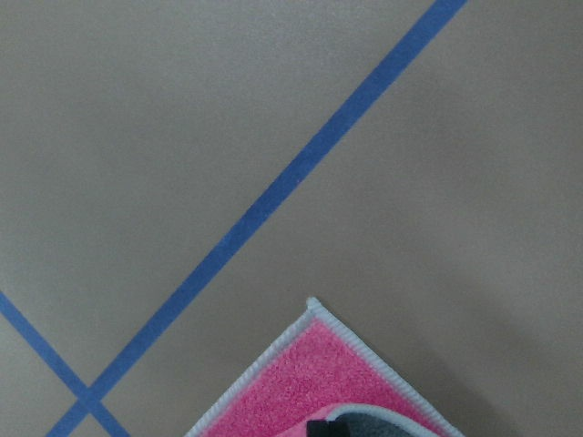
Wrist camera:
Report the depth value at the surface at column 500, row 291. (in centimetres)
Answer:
18.4
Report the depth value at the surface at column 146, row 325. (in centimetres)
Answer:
22.4
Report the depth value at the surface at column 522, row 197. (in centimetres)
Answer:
17.9
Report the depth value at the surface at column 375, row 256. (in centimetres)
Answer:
19.5
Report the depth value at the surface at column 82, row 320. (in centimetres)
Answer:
23.3
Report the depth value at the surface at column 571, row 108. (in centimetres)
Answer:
17.2
